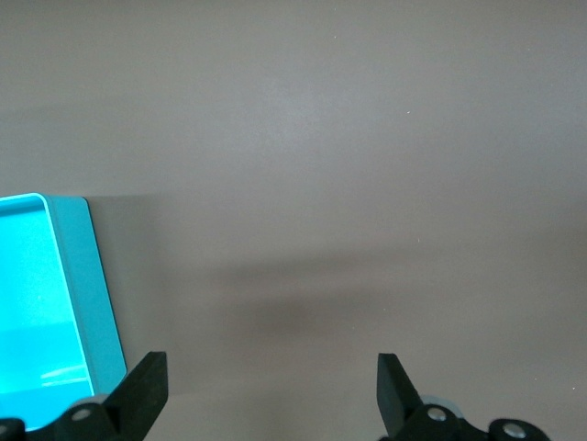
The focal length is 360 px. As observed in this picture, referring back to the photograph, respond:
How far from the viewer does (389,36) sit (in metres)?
0.512

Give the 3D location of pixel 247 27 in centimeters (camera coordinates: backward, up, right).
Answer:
(-51.3, 28.6, -7.1)

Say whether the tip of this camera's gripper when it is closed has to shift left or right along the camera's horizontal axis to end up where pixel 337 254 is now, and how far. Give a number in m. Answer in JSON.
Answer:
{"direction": "right", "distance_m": 0.076}

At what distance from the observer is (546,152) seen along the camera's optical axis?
0.533m

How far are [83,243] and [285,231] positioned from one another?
30.1 cm

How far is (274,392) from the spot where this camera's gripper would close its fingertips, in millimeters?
483

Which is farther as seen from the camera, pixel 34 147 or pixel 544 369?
pixel 544 369

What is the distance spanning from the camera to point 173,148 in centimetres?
53.9

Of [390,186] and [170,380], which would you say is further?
[170,380]

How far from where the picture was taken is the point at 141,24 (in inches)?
20.24

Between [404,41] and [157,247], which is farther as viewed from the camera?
[157,247]

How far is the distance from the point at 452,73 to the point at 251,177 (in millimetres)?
335

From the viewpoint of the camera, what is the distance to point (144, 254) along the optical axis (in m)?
0.563

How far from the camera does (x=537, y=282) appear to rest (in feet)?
1.842

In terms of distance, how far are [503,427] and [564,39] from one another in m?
0.620

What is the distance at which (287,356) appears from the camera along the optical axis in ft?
1.915

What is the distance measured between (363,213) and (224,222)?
0.216m

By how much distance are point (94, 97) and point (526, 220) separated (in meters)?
0.688

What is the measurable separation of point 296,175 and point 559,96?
0.406m

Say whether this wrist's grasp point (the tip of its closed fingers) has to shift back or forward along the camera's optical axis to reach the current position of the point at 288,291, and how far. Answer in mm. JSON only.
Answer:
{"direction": "forward", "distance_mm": 404}

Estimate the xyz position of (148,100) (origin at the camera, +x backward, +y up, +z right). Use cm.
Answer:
(-52.9, 18.5, -22.2)

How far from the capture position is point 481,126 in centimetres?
52.8

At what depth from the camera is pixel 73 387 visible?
59.2 centimetres

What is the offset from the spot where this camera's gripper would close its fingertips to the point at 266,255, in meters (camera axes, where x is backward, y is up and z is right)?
(-0.396, 0.013, -0.037)

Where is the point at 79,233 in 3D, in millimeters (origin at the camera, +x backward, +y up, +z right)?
(-514, -14, -316)
